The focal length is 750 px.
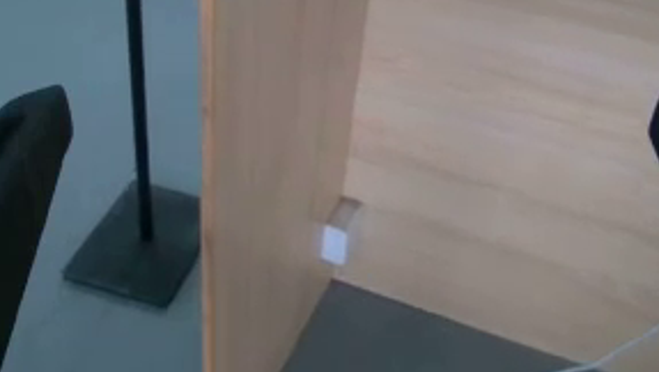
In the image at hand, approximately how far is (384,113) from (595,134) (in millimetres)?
299

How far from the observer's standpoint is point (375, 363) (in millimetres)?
1240

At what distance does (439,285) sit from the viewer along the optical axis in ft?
4.212

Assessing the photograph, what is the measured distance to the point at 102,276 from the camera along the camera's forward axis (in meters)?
1.363

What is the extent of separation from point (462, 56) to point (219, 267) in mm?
439

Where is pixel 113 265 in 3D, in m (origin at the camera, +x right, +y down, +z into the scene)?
(-0.407, 0.148, 1.382)

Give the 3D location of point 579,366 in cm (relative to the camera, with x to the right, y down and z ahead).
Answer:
(41.0, 29.8, 125.6)

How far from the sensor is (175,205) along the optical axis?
59.37 inches

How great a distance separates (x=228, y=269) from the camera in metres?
0.889

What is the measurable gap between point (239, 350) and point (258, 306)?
0.065 metres

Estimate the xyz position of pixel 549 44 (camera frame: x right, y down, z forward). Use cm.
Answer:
(28.4, -18.3, 96.3)

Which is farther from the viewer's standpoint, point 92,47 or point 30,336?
point 92,47

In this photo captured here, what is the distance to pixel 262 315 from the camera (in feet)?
3.486

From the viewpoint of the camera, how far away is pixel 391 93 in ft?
3.565

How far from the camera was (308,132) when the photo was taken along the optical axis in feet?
3.196

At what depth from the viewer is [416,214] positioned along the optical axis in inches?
47.54

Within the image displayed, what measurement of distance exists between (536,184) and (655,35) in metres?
0.280

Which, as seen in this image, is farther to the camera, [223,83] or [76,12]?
[76,12]

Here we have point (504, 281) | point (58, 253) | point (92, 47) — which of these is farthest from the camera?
point (92, 47)

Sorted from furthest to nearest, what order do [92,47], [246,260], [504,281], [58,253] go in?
[92,47]
[58,253]
[504,281]
[246,260]

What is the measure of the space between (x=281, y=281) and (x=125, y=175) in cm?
66.3

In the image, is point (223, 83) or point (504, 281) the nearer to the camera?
point (223, 83)

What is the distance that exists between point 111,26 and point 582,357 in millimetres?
1455
